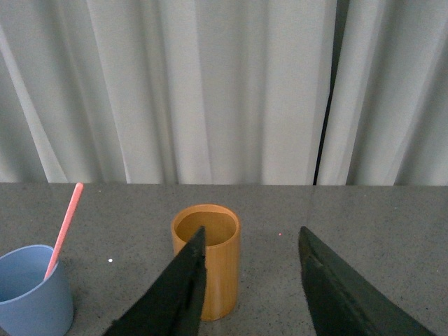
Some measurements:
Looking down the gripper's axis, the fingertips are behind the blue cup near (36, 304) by 9.8 centimeters.
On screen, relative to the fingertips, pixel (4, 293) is lower.
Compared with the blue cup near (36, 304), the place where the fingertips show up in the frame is higher.
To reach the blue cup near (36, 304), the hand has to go left.
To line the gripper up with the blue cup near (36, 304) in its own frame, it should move 19.8 centimeters left and 18.7 centimeters down.
